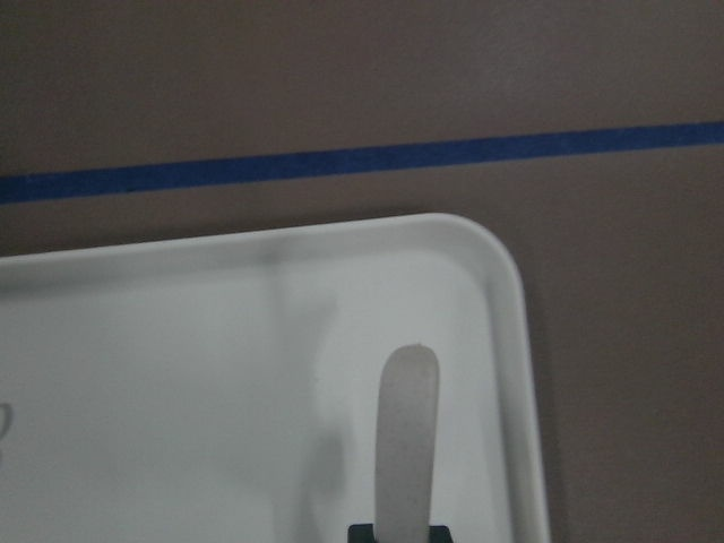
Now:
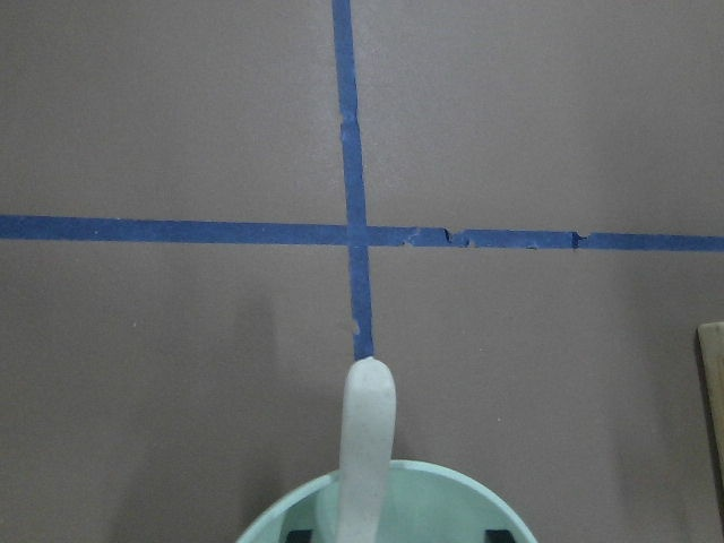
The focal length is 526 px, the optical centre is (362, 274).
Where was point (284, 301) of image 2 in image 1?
out of view
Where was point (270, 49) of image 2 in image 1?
out of view
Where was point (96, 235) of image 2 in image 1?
[683, 143]
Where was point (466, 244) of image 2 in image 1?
out of view
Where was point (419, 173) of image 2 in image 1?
out of view
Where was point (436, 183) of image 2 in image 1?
out of view
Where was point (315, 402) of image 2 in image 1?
out of view
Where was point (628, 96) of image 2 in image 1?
out of view
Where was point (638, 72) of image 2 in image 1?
out of view
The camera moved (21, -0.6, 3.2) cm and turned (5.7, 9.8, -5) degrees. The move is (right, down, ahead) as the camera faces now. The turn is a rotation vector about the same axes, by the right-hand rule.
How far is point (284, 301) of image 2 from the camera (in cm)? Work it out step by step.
In image 1: out of view, so can't triangulate
Depth by eye ~ 23.5 cm
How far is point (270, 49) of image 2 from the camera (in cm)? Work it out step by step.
In image 1: out of view, so can't triangulate
Depth by eye ~ 25.5 cm
